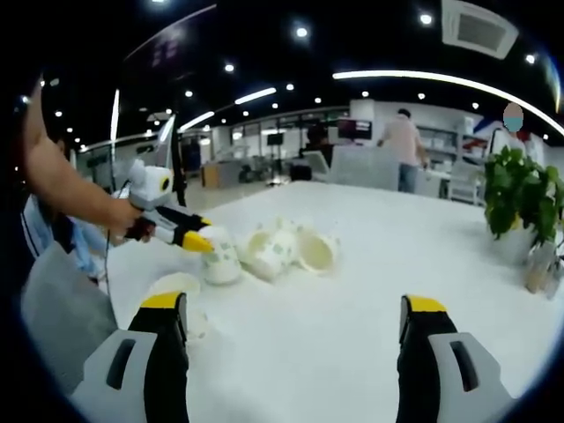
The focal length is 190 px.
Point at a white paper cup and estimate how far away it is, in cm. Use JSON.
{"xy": [278, 253], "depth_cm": 31.6}
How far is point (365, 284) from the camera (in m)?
0.292
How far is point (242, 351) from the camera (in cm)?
17.9
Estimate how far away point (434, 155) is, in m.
3.564
